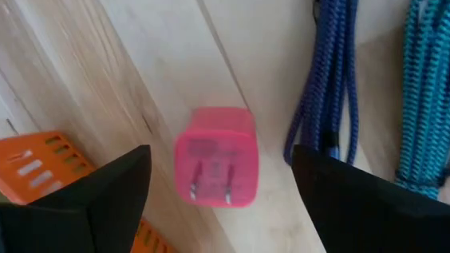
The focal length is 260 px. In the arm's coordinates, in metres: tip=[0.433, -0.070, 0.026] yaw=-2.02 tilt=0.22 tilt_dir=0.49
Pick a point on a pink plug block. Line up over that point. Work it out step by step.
Pink plug block: at (215, 157)
Where the gripper would land: (224, 156)
Gap right in the picture ≈ -0.003 m
Gap up in the picture ≈ 0.002 m
Picture right, in the arm's axes = (cos(yaw), sin(yaw)) = (cos(-2.02), sin(-2.02)) = (-0.434, -0.901)
Picture up, in the arm's axes = (-sin(yaw), cos(yaw)) = (0.901, -0.434)
Move = gap right · picture right + gap up · picture up = -0.003 · (-0.434, -0.901) + 0.002 · (0.901, -0.434) = (0.003, 0.002) m
Target = tip + move = (0.433, -0.070) + (0.003, 0.002) = (0.436, -0.068) m
Length of the move = √(0.003² + 0.002²) = 0.004 m
Lined up already (within 0.02 m)? 0.004 < 0.02, so yes
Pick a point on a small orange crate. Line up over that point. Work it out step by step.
Small orange crate: at (15, 164)
Where the gripper would land: (224, 156)
Gap right in the picture ≈ -0.090 m
Gap up in the picture ≈ -0.004 m
Picture right, in the arm's axes = (cos(yaw), sin(yaw)) = (cos(-2.02), sin(-2.02)) = (-0.434, -0.901)
Picture up, in the arm's axes = (-sin(yaw), cos(yaw)) = (0.901, -0.434)
Move = gap right · picture right + gap up · picture up = -0.090 · (-0.434, -0.901) + (-0.004) · (0.901, -0.434) = (0.035, 0.083) m
Target = tip + move = (0.433, -0.070) + (0.035, 0.083) = (0.468, 0.013) m
Length of the move = √(0.035² + 0.083²) = 0.090 m
Lined up already (within 0.02 m)? 0.090 ≥ 0.02, so no
